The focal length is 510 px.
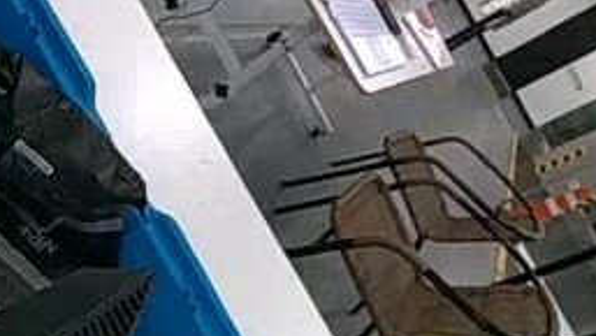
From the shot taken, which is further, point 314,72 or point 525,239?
point 314,72

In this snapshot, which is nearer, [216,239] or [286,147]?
[216,239]

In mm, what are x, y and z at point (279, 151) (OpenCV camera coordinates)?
(-70, -69, 2049)

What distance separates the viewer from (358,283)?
1.272 meters

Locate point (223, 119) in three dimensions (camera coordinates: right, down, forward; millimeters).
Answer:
(-264, -179, 1844)

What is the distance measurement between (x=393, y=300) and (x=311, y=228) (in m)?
0.627

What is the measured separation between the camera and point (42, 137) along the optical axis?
24.8cm

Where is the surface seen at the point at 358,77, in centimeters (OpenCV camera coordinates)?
(13.0, -19.3, 105.5)

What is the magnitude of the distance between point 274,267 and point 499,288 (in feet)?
3.876

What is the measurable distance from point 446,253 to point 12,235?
314.6cm

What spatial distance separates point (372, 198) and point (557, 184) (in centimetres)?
672.7

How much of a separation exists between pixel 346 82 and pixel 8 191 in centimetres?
278.1

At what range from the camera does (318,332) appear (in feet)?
1.623

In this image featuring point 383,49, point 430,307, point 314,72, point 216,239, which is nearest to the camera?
point 216,239

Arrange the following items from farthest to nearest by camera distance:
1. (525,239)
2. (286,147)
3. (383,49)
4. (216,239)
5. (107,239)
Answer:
(286,147) > (525,239) > (383,49) > (216,239) > (107,239)

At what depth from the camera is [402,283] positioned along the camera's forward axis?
1550mm

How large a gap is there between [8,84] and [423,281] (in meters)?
1.517

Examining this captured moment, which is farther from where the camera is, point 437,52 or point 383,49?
point 437,52

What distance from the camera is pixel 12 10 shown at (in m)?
0.290

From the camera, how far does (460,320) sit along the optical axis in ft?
4.349

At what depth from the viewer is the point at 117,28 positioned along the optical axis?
1.498 ft

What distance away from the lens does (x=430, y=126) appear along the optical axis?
399.4 centimetres

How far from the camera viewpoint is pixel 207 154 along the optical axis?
1.574 ft
